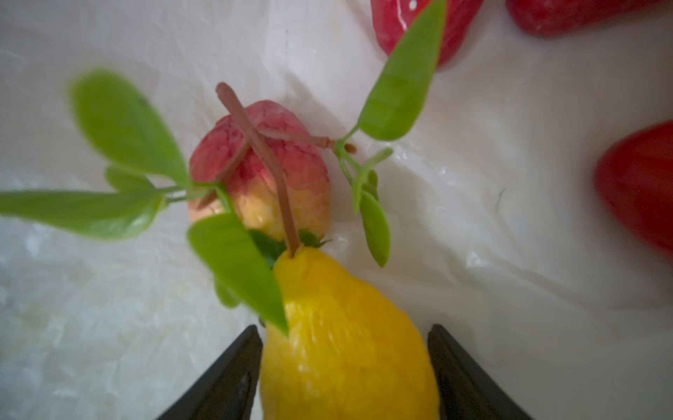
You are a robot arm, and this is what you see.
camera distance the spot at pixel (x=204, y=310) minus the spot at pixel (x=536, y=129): 0.03 m.
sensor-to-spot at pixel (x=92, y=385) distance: 0.14 m.
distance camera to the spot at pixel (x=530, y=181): 0.09 m.
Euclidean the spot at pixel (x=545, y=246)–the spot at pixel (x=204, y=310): 0.16 m.
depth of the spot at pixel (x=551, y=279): 0.09 m.
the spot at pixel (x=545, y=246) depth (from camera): 0.09 m.
